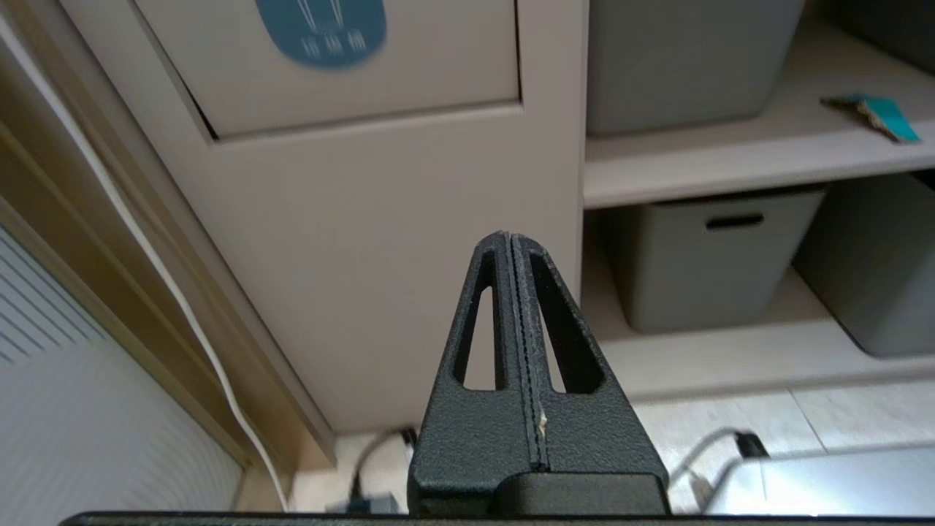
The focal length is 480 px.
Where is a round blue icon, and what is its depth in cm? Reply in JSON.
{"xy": [321, 28], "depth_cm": 38.2}
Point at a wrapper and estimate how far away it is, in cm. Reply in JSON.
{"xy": [873, 116], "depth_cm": 53.0}
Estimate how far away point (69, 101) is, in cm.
36.2
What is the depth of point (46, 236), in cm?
41.5
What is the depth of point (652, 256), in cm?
71.3
